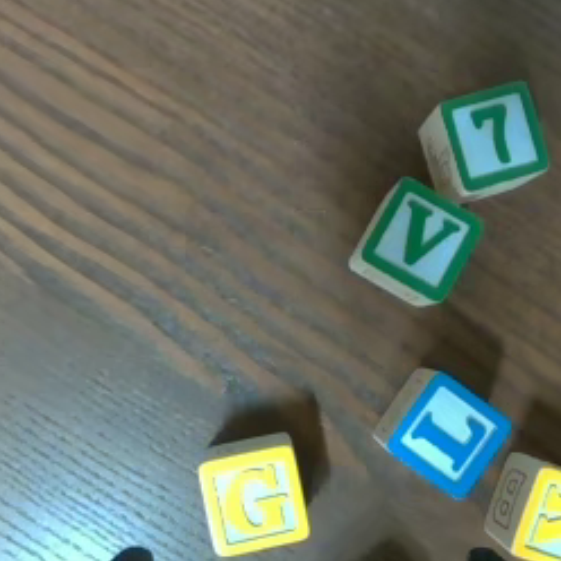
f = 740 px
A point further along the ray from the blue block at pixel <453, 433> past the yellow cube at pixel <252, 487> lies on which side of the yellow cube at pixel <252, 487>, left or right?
Left
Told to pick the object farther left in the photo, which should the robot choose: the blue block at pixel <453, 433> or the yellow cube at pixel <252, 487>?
The yellow cube
